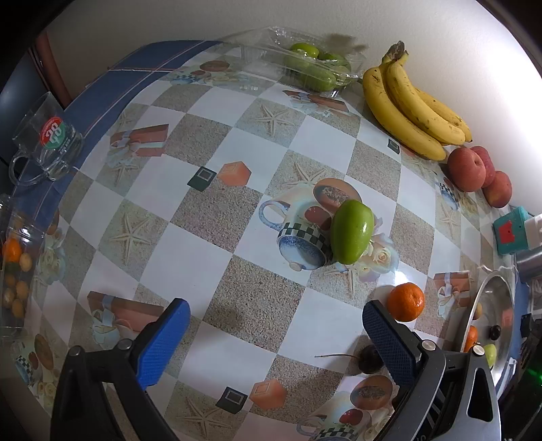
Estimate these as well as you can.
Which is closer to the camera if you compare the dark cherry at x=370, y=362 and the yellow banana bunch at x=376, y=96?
dark cherry

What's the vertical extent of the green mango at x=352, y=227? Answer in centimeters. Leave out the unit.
3.3

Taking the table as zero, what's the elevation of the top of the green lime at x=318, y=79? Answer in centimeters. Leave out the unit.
3.8

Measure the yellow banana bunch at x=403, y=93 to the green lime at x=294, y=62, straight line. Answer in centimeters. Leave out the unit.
15.4

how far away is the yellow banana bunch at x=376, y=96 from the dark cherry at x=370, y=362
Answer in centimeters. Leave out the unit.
31.2

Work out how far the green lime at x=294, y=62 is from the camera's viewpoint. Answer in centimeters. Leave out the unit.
20.8

